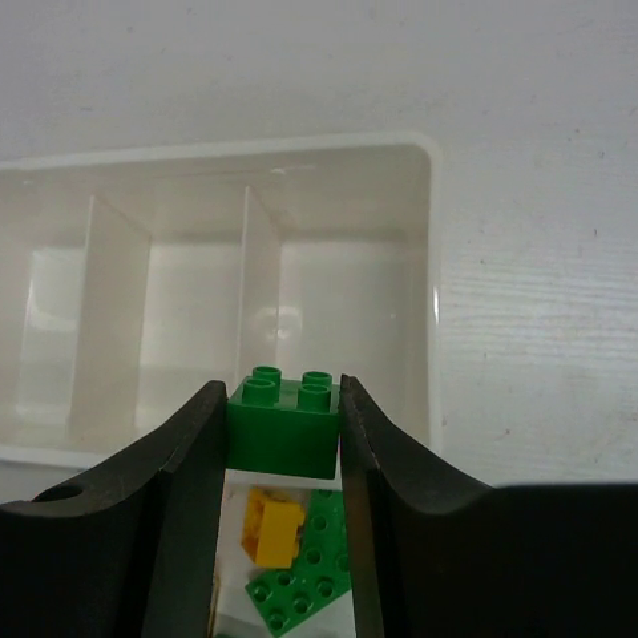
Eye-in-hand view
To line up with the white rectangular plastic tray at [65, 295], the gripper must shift left.
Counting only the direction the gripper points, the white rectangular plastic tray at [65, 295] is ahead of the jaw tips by 15 centimetres.
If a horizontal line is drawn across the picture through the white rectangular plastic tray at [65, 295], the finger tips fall below it.
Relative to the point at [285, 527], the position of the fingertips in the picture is higher.
